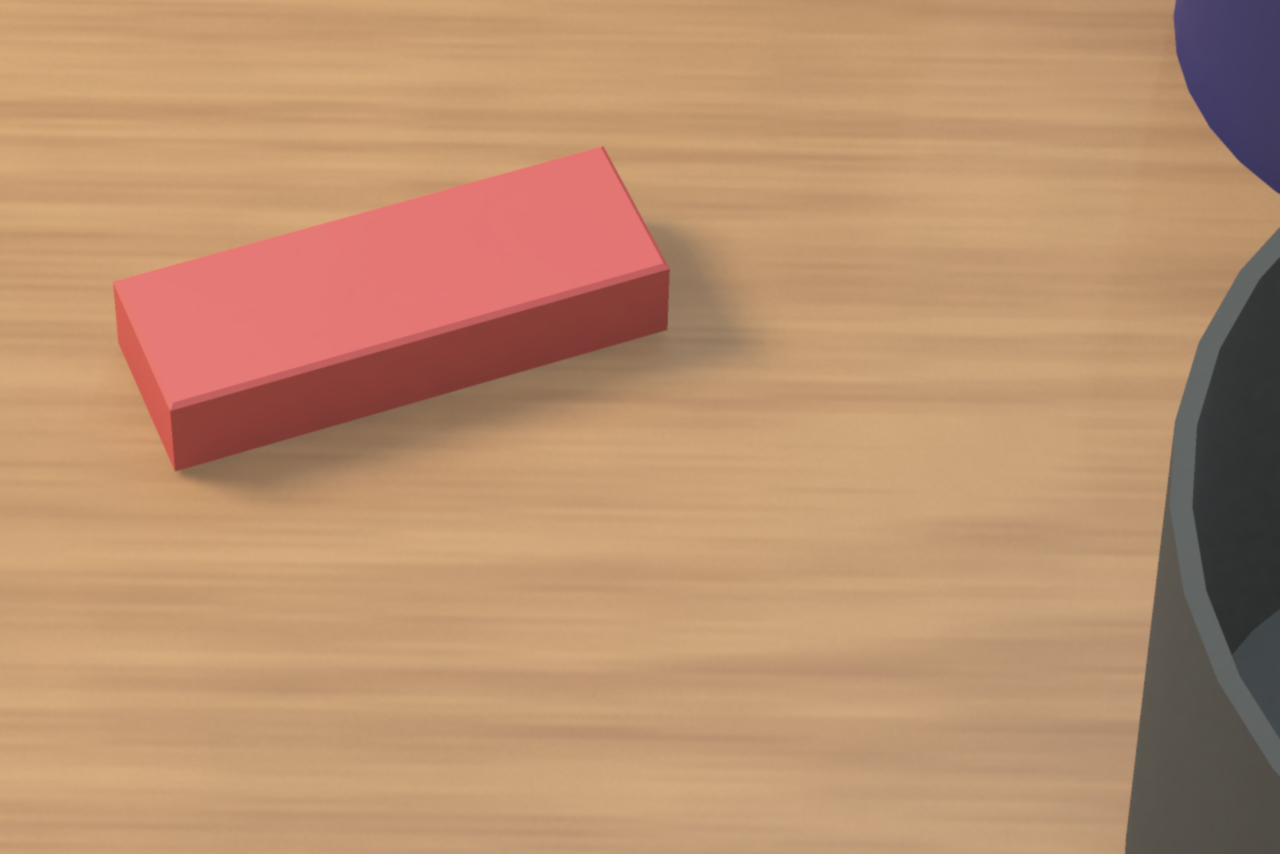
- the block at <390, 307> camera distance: 30.8 in
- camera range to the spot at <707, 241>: 32.1 in
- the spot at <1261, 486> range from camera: 28.7 in
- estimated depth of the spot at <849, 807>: 29.2 in
